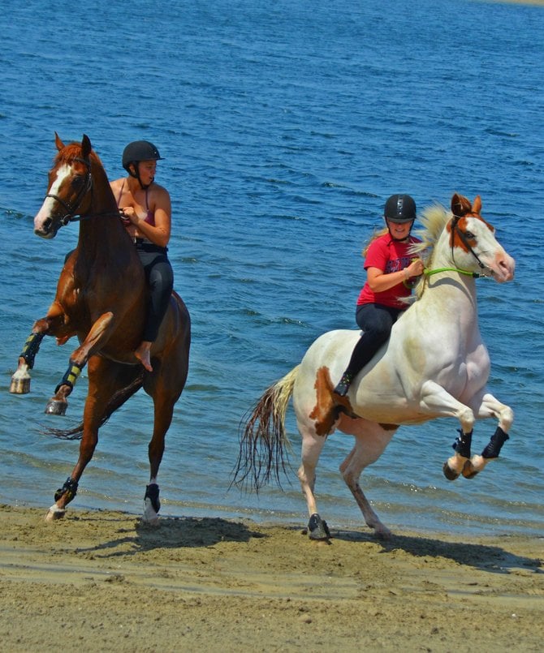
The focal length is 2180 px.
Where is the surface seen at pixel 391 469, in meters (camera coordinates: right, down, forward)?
(1.18, 1.41, 21.52)

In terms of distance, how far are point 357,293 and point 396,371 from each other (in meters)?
18.7

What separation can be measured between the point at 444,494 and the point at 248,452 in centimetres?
201

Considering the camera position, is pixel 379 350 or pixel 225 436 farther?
pixel 225 436

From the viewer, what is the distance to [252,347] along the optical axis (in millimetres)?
28969

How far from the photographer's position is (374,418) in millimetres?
16656

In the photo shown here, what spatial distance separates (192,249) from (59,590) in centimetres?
2576

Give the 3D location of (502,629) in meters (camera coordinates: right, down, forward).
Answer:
(1.29, 1.70, 12.23)

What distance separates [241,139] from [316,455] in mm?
42995

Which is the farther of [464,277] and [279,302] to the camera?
[279,302]

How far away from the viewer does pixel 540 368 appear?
28609 mm

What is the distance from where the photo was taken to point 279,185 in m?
50.2

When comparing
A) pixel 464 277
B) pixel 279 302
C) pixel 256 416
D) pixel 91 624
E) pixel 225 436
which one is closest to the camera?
pixel 91 624

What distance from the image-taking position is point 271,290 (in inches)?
1346

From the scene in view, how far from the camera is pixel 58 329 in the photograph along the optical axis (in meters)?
15.9

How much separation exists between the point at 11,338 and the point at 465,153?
35769mm

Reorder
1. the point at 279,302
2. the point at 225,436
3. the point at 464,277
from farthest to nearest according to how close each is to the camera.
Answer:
the point at 279,302, the point at 225,436, the point at 464,277

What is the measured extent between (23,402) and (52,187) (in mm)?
8397

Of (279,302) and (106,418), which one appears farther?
(279,302)

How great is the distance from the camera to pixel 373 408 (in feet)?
53.6

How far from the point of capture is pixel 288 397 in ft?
59.9

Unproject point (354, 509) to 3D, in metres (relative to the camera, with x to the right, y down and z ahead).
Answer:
(0.74, 1.64, 19.62)

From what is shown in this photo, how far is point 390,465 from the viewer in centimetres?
2172
